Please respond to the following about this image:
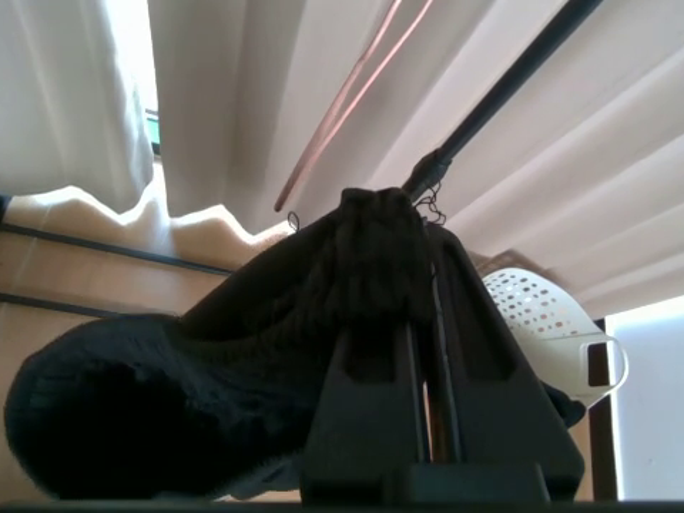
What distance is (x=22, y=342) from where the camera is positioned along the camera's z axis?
108.3 cm

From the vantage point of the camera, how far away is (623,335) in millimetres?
1410

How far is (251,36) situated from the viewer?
2.289ft

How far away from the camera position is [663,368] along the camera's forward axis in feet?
4.098

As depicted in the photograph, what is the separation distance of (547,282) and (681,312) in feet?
1.436

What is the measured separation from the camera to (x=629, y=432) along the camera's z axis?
4.287 feet

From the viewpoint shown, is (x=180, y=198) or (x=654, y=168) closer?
(x=654, y=168)

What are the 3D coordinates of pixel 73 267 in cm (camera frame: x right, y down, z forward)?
(-64.8, 2.6, 116.4)

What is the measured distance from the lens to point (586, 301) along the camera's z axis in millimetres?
1382

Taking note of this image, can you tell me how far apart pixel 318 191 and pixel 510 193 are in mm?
441

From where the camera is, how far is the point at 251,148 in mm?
935

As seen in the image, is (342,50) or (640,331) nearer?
(342,50)

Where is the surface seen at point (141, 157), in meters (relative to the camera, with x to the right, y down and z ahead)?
(-0.445, -0.221, 1.065)

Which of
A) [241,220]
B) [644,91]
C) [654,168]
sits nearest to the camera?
[644,91]

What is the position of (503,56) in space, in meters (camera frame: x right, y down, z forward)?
(0.236, -0.291, 0.651)

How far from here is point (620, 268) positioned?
1.158 metres

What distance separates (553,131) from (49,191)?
1.145 m

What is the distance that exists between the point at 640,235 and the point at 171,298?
114.0 centimetres

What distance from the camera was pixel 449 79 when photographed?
0.663 metres

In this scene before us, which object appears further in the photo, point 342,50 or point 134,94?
point 134,94

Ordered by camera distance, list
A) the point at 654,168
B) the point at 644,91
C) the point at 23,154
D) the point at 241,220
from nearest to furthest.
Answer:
the point at 644,91
the point at 654,168
the point at 23,154
the point at 241,220

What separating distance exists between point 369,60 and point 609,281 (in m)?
0.960

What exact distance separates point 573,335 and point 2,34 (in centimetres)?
135.0
